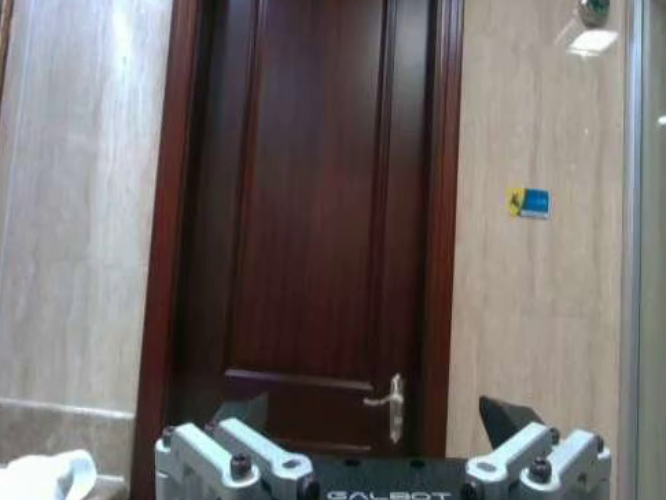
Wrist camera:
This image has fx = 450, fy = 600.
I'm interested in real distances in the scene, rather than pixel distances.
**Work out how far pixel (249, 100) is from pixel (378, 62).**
39.0 cm

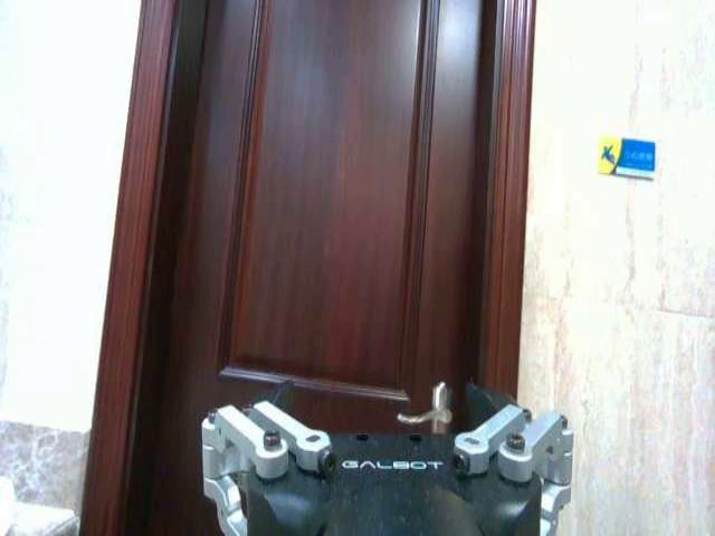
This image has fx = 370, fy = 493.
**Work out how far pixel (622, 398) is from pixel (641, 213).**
27.9 cm

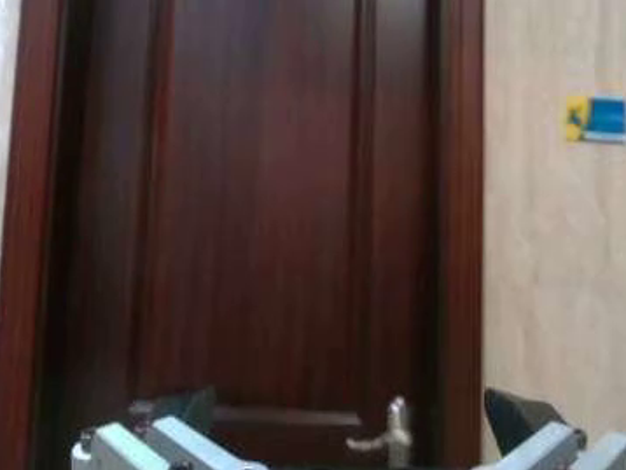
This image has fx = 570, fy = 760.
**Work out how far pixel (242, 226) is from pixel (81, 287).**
30.1 cm

